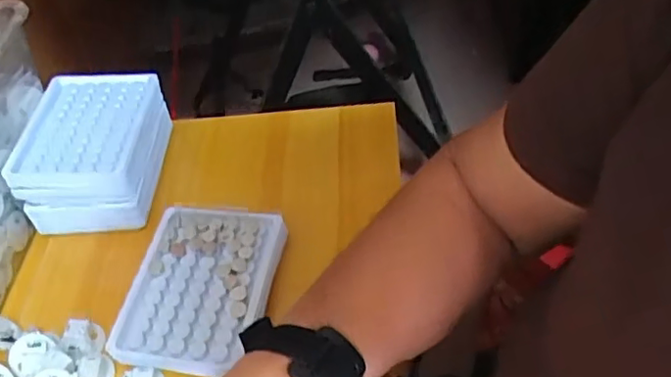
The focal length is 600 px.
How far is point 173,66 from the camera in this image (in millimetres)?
1575

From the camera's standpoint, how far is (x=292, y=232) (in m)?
0.55

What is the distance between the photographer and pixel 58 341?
1.338 feet

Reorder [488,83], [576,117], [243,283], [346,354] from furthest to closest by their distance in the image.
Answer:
[488,83] > [243,283] > [346,354] > [576,117]

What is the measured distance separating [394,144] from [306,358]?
309mm

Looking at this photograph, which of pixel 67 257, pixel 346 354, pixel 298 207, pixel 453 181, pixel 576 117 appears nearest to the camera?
pixel 576 117

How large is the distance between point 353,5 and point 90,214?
1.21 metres

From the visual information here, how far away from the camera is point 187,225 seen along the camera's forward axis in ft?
1.48

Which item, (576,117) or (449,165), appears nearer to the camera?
(576,117)

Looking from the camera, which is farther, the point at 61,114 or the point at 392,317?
the point at 61,114

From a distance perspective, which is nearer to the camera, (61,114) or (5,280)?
(5,280)

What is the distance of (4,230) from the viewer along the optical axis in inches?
17.73

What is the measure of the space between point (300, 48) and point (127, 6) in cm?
58.0

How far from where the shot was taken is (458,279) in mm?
350

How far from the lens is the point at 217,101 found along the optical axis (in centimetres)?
140.3

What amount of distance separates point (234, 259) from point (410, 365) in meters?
0.15

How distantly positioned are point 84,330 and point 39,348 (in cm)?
3.3

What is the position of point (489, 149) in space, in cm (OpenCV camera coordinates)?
(8.5, -2.1, 34.9)

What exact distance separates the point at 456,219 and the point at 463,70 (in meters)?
1.17

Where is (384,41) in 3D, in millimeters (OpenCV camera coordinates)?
(117, -370, 1565)

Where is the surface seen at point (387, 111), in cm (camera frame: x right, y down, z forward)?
(4.6, -7.1, 57.1)

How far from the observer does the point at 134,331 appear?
0.40m

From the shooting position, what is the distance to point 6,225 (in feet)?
1.51
